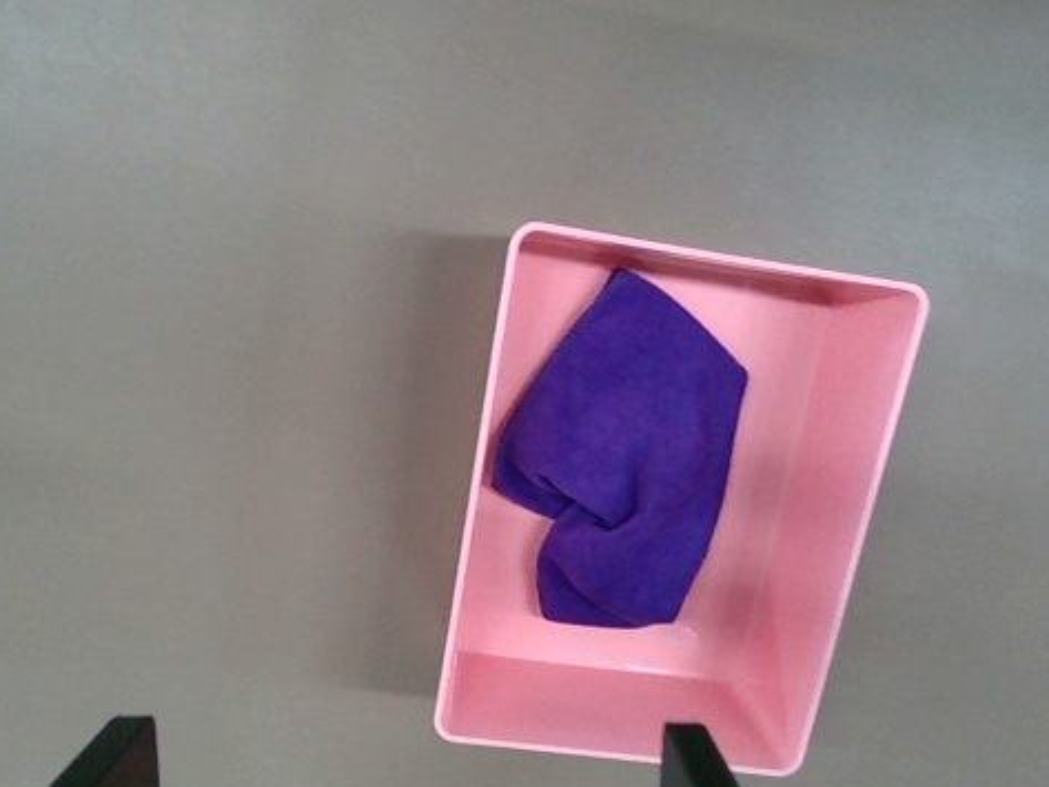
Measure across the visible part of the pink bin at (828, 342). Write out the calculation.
Physical size: about 25.2 cm
Edges: (473, 478), (860, 542)
Size in pixels = sqrt((860 - 473)^2 + (542 - 478)^2) = 392 px
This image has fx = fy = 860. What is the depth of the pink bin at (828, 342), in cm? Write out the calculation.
Depth = focal length * physical size / size in pixels = 860 * 25.2 / 392 = 55.3 cm
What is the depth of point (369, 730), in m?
0.644
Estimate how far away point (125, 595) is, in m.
0.609
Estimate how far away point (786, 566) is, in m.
0.604
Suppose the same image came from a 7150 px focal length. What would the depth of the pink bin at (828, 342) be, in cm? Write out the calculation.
Depth = focal length * physical size / size in pixels = 7150 * 25.2 / 392 = 459.6 cm
